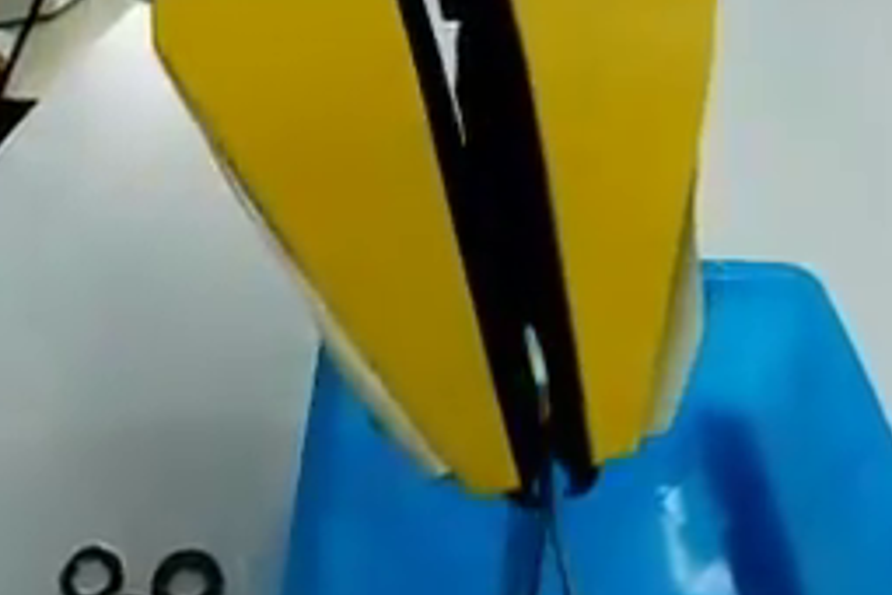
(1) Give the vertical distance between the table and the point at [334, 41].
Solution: 14.2 centimeters
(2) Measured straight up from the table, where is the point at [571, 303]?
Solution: 12.7 centimeters
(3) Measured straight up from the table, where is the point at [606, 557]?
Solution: 0.0 centimeters
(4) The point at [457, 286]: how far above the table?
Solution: 12.9 centimeters
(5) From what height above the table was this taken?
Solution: 16.4 centimeters
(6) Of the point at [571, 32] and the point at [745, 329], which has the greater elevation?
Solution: the point at [571, 32]
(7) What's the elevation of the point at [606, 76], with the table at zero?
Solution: 13.9 centimeters
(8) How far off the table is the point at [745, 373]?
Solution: 2.1 centimeters
